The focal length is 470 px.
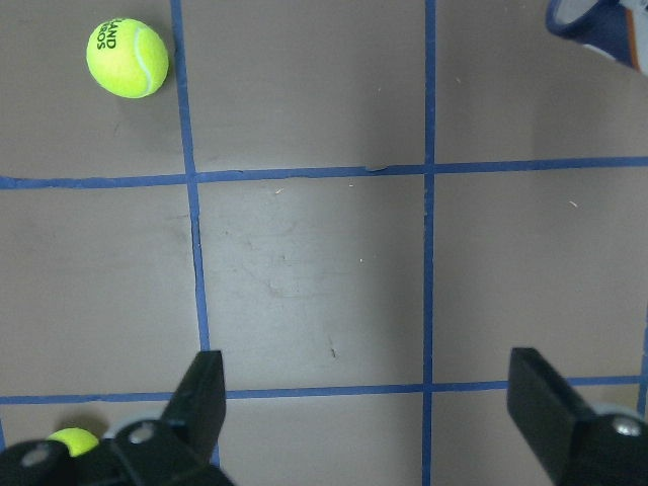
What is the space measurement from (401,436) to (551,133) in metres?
0.361

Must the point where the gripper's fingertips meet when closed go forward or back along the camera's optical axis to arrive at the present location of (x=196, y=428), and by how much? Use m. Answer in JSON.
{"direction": "back", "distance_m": 0.044}

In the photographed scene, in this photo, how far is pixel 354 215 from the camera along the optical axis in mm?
483

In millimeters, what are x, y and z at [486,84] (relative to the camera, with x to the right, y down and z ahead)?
(150, -152, 460)

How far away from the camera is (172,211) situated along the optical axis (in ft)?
1.577

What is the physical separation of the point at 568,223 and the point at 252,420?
0.399 meters

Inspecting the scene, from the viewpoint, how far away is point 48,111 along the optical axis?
0.461 meters

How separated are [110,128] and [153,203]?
0.271 ft

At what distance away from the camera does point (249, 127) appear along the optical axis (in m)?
0.466

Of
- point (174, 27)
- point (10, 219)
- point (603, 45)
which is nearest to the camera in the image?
point (603, 45)

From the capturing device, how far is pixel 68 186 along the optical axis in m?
0.475

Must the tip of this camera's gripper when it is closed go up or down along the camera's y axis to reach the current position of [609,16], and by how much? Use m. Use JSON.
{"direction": "up", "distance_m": 0.161}

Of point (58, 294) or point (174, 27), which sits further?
point (58, 294)

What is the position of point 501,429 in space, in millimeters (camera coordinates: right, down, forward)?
(190, 212, 532)

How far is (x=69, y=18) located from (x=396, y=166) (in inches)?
13.46

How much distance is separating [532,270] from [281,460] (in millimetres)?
346

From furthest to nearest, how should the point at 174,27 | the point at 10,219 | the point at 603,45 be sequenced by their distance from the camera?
the point at 10,219 → the point at 174,27 → the point at 603,45

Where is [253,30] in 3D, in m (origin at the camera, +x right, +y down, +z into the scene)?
(-0.075, -0.200, 0.449)

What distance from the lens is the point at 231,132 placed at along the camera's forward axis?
18.37 inches

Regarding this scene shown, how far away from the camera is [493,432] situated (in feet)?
1.746

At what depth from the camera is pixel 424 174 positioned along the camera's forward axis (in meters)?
0.476

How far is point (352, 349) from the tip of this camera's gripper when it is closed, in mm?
361

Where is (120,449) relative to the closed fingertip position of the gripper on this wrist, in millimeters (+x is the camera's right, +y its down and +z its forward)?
(-53, 2, -66)

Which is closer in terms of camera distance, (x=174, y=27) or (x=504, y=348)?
(x=174, y=27)

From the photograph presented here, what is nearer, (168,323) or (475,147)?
(475,147)

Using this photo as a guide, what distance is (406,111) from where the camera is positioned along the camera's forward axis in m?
0.464

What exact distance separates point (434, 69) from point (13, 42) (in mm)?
403
